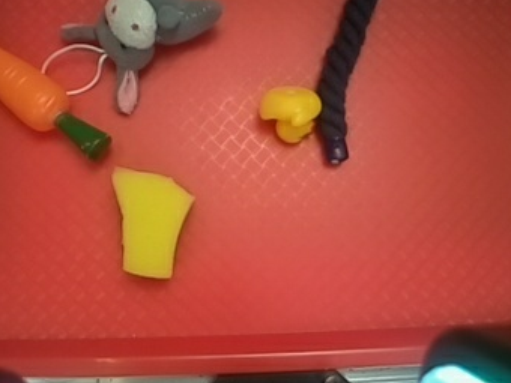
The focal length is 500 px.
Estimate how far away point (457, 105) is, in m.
0.31
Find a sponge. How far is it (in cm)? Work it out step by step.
Pixel: (151, 224)
Endpoints: (137, 275), (156, 173)
Size in pixels = sqrt((156 - 137)**2 + (275 - 173)**2) = 104 px
True size ~ 6.1 cm
Distance = focal length * true size / size in pixels = 500 * 6.1 / 104 = 29.3 cm
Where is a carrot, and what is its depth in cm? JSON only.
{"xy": [9, 81], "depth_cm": 29.5}
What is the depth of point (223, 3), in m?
0.32
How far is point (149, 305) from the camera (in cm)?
30.0
